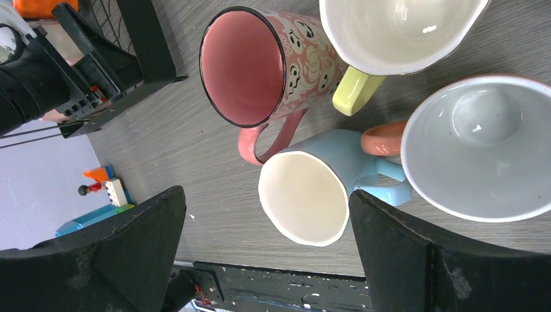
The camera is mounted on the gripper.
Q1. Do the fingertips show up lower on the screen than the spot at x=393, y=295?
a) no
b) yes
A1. a) no

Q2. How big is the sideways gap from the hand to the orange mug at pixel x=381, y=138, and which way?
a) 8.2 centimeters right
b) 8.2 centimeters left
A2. a) 8.2 centimeters right

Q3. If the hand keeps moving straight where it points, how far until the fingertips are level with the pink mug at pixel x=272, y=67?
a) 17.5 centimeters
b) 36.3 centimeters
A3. a) 17.5 centimeters

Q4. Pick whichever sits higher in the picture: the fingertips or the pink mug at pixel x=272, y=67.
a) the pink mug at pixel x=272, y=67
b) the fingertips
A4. a) the pink mug at pixel x=272, y=67

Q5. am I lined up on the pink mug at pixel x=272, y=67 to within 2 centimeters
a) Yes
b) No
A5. b) No

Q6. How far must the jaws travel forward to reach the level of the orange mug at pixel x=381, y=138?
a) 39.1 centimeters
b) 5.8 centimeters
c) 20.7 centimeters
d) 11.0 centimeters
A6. b) 5.8 centimeters

